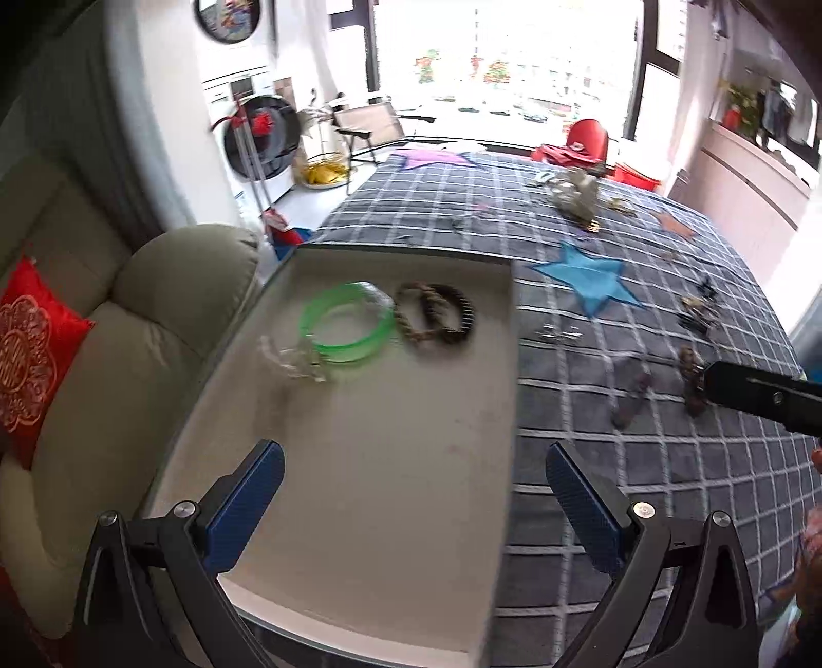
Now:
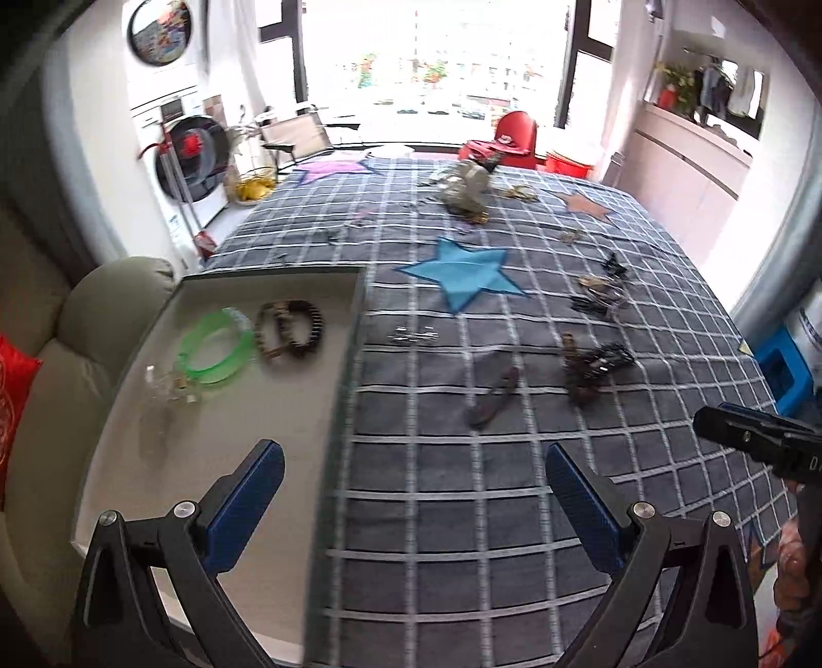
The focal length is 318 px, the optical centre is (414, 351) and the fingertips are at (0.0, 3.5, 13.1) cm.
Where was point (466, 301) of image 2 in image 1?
[598, 306]
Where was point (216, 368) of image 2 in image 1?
[352, 346]
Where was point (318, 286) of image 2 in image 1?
[460, 272]
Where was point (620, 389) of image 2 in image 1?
[718, 403]
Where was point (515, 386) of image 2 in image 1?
[645, 391]
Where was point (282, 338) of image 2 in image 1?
[431, 322]
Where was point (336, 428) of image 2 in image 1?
[515, 420]
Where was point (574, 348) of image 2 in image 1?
[691, 362]
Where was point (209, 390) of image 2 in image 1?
[339, 369]
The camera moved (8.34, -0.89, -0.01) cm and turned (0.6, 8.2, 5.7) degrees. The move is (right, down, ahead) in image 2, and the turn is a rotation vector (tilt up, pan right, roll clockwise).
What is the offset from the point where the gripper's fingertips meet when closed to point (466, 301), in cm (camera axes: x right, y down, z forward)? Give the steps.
Match in image 1: (598, 306)
Lens distortion: too large to triangulate
Depth by eye ≈ 29.2 cm
Right of the camera ≈ 4.9 cm
Down from the camera ≈ -4.7 cm
Offset = (right, down, depth) − fingertips = (4.9, -4.7, 29.2) − (0.0, 3.5, 13.1) = (4.9, -8.2, 16.1) cm
Between the fingers? no
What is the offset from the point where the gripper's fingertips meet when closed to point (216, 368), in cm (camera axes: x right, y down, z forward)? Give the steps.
Match in image 1: (352, 346)
Lens distortion: too large to triangulate
Depth by eye ≈ 21.9 cm
Right of the camera ≈ -15.9 cm
Down from the camera ≈ 1.3 cm
Offset = (right, down, depth) − fingertips = (-15.9, 1.3, 21.9) − (0.0, 3.5, 13.1) = (-15.9, -2.2, 8.8) cm
Between the fingers? no
